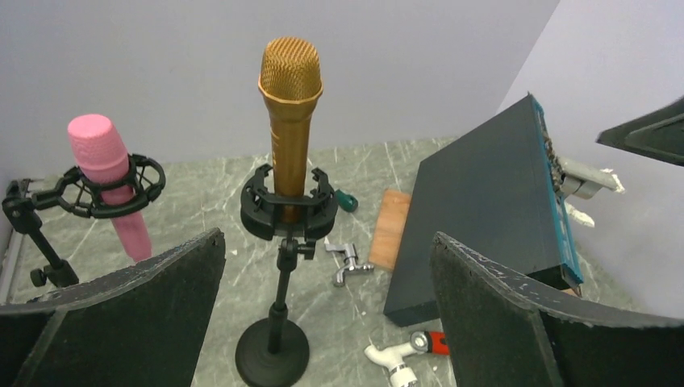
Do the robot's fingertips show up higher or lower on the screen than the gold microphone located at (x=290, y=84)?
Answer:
lower
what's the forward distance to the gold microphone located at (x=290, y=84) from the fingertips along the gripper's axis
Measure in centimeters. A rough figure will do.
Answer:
14 cm
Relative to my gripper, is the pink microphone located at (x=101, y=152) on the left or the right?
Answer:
left
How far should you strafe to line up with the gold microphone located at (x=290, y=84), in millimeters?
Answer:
31 mm left
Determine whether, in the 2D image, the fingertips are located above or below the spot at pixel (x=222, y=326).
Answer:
above
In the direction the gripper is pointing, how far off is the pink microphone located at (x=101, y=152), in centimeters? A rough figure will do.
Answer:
16 cm
